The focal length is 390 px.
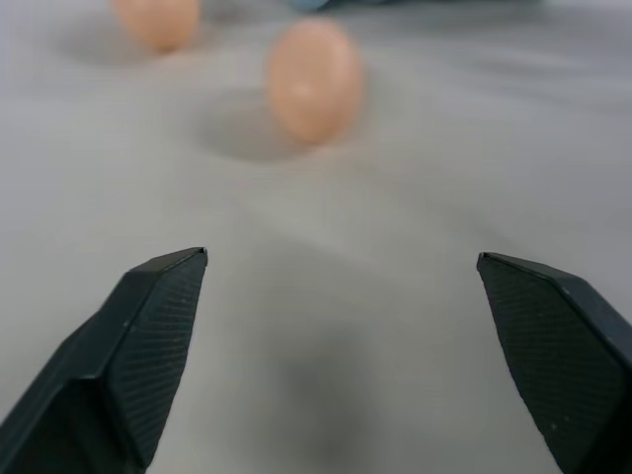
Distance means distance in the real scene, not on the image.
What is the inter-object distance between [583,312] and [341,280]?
0.069 meters

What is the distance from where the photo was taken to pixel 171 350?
7.5 centimetres

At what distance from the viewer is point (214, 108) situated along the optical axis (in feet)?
0.547

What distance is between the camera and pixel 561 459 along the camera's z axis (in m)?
0.066

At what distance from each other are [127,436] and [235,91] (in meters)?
0.149

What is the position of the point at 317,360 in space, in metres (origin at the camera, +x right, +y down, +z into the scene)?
(0.001, 0.034, 0.108)

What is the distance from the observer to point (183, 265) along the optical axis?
8.4 centimetres

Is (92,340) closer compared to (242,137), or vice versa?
(92,340)

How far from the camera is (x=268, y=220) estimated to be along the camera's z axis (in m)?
0.135

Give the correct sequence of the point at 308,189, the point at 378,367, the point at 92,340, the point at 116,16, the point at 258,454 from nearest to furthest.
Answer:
the point at 92,340, the point at 258,454, the point at 378,367, the point at 308,189, the point at 116,16

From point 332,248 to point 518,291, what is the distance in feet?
0.202

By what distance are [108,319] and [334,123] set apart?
12.4cm

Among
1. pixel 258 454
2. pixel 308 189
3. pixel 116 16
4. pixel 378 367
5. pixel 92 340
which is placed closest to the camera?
pixel 92 340

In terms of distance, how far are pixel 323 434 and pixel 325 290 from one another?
0.041 metres

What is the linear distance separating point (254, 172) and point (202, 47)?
0.286 ft

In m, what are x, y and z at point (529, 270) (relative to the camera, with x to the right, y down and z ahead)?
(0.044, 0.006, 0.080)

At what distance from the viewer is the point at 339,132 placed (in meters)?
0.163

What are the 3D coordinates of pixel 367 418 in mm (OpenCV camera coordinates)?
(14, 46, 100)

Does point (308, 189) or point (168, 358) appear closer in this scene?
point (168, 358)

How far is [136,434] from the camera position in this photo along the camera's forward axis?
0.203 ft

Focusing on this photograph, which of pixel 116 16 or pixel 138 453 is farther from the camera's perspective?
pixel 116 16

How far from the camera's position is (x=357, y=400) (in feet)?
0.337

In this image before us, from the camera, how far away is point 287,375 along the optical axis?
0.104 metres
